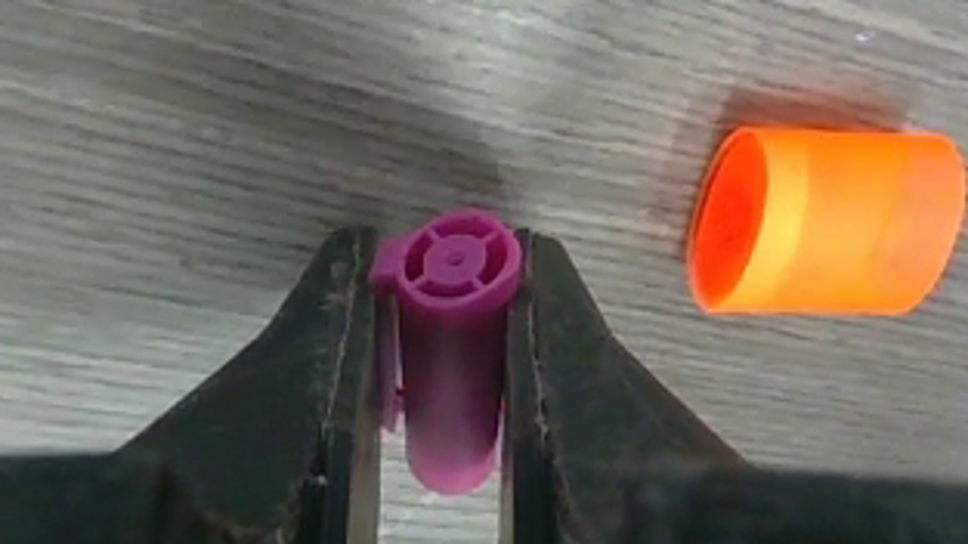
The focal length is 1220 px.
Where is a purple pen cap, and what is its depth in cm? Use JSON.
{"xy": [443, 279], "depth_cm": 12.3}
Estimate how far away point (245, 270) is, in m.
0.146
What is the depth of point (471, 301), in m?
0.120
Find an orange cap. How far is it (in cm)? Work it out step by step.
Pixel: (814, 224)
Edges: (694, 218), (960, 225)
Size in pixels = √((960 - 694)² + (225 - 218)²) = 266 px
True size ≈ 3.4 cm
Distance from the camera = focal length × true size / size in pixels = 1220 × 3.4 / 266 = 15.6 cm
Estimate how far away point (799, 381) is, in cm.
18.7
